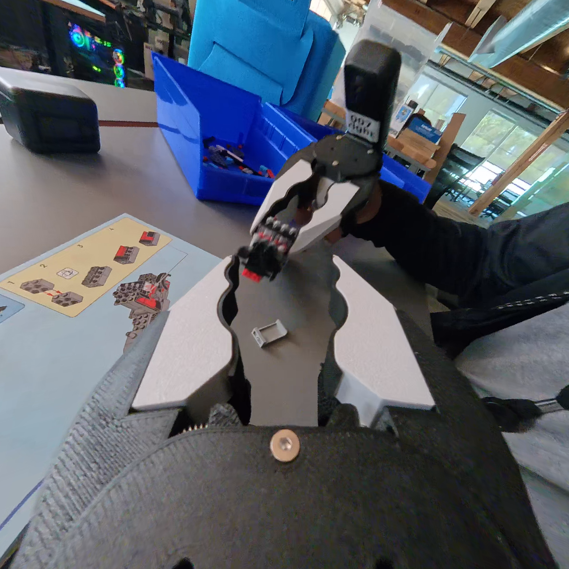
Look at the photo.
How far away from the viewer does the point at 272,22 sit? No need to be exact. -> ~19 in
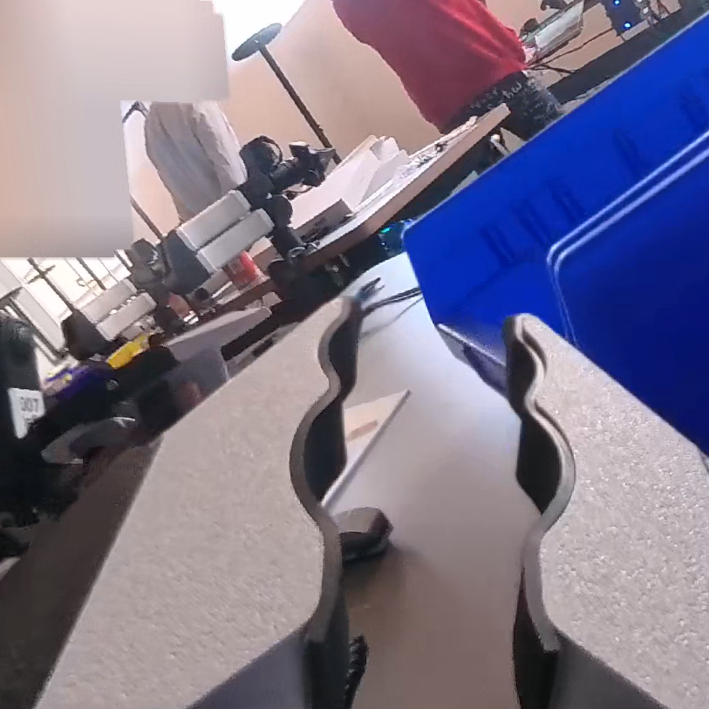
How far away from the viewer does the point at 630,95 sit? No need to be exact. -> ~15 in
